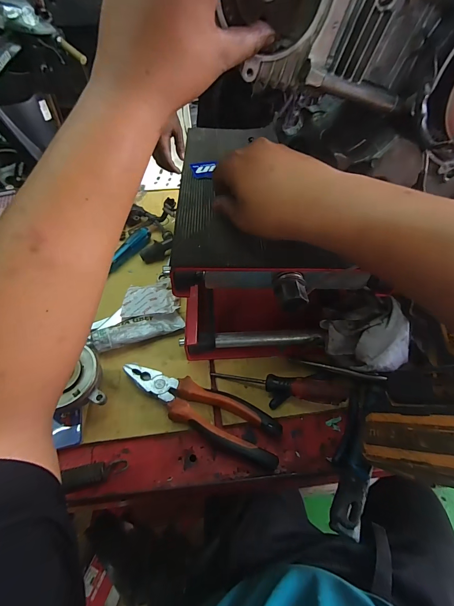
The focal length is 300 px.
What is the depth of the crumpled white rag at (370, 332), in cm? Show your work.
Edge pixels: (320, 326), (410, 326)
Actual size ≈ 10.4 cm
Size in pixels = 410 - 320 = 90 px
Depth = focal length * actual size / size in pixels = 300 * 10.4 / 90 = 34.7 cm
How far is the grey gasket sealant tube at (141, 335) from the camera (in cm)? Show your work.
Edge pixels: (87, 344), (182, 318)
Actual size ≈ 13.3 cm
Size in pixels = sqrt((182 - 87)^2 + (344 - 318)^2) = 98 px
Depth = focal length * actual size / size in pixels = 300 * 13.3 / 98 = 40.7 cm
